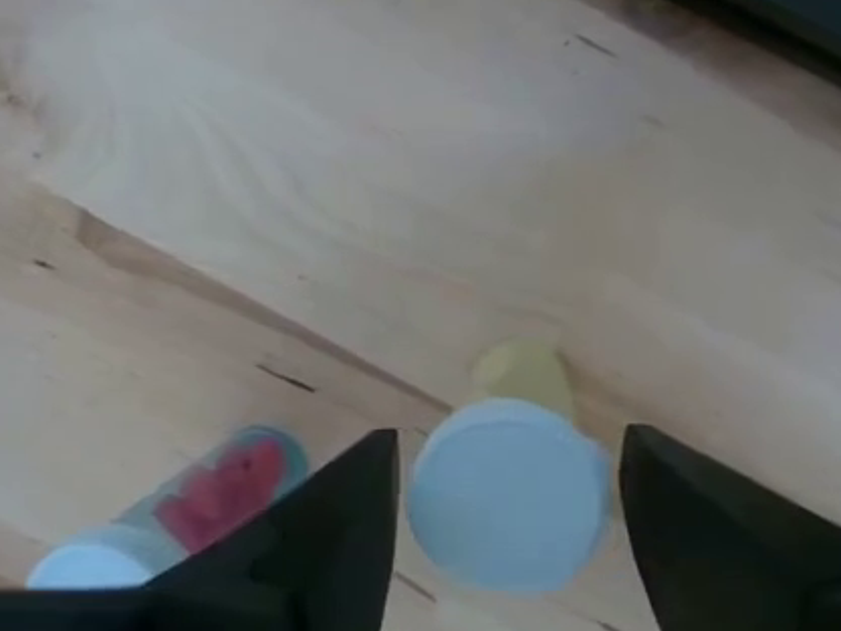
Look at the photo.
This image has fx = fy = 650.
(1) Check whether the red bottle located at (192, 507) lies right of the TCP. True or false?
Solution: false
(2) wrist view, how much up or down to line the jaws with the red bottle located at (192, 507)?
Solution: 1.0 cm down
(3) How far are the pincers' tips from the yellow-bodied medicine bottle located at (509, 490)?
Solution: approx. 2.6 cm
